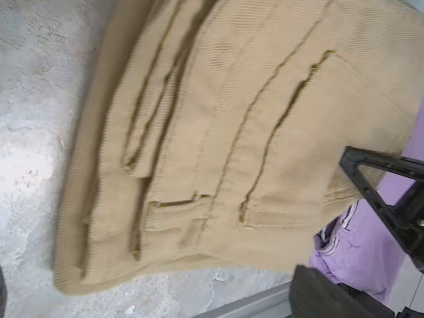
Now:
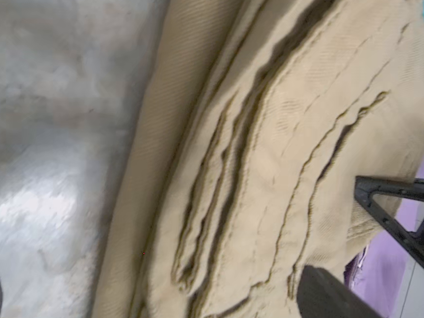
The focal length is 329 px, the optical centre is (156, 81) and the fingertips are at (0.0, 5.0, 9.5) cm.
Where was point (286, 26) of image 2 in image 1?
out of view
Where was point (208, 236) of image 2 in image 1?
[150, 137]
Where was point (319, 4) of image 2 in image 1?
out of view
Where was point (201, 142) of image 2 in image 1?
[141, 61]
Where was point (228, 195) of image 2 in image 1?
[169, 109]
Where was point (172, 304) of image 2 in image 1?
[120, 180]
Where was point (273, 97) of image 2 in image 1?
[204, 37]
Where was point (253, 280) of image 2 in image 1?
[198, 189]
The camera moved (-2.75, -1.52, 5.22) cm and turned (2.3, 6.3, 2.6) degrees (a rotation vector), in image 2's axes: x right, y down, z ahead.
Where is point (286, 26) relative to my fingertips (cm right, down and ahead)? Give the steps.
Match in image 1: out of view, so can't triangulate
Depth by eye ≈ 10.7 cm
Right of the camera = (x - centre x) · depth / focal length = (286 - 156) · 10.7 / 329 = 4.2 cm
Down from the camera = (y - centre y) · depth / focal length = (26 - 81) · 10.7 / 329 = -1.8 cm
From the fingertips = (right, down, depth) - fingertips = (4.2, -1.8, 10.7) - (0.0, 5.0, 9.5) = (4.2, -6.8, 1.2) cm
Would closing now pinch that exact spot? no
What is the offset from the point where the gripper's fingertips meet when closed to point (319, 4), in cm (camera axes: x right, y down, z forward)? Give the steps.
Match in image 1: out of view, so can't triangulate
Depth by eye ≈ 11.2 cm
Right of the camera = (x - centre x) · depth / focal length = (319 - 156) · 11.2 / 329 = 5.5 cm
Down from the camera = (y - centre y) · depth / focal length = (4 - 81) · 11.2 / 329 = -2.6 cm
From the fingertips = (right, down, depth) - fingertips = (5.5, -2.6, 11.2) - (0.0, 5.0, 9.5) = (5.5, -7.6, 1.7) cm
Would closing now pinch that exact spot? no
